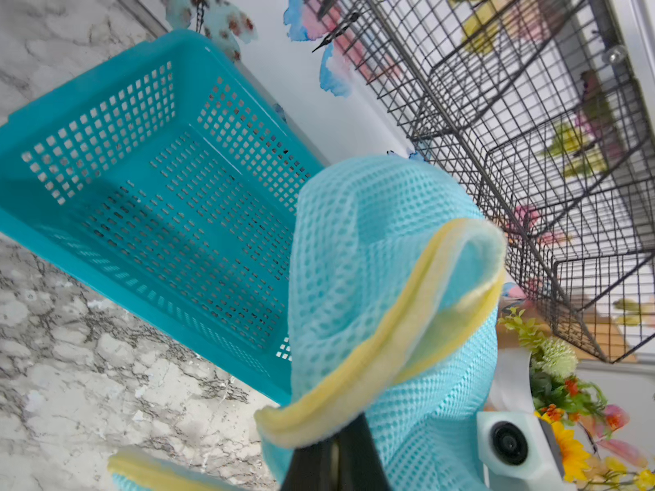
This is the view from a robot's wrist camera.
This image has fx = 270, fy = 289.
From the camera's point of view, which is nearer: the point at [337, 66] or the point at [65, 180]?
A) the point at [337, 66] B) the point at [65, 180]
=> B) the point at [65, 180]
Depth reading at the point at [31, 244]?
A) 51 cm B) 20 cm C) 32 cm D) 80 cm
=> B) 20 cm
Can you estimate how far the point at [361, 434] is from the point at [65, 180]?
A) 61 cm B) 36 cm
=> B) 36 cm
Estimate the extra distance from the camera to the point at [223, 110] compared with the point at [361, 434].
A) 55 cm B) 29 cm C) 102 cm D) 16 cm
=> B) 29 cm
Is the point at [29, 28] at less than 10 cm from the camera?
A) No B) Yes
=> A) No
Estimate the distance from the camera to the point at [212, 30].
A) 24 cm B) 39 cm C) 14 cm
=> B) 39 cm
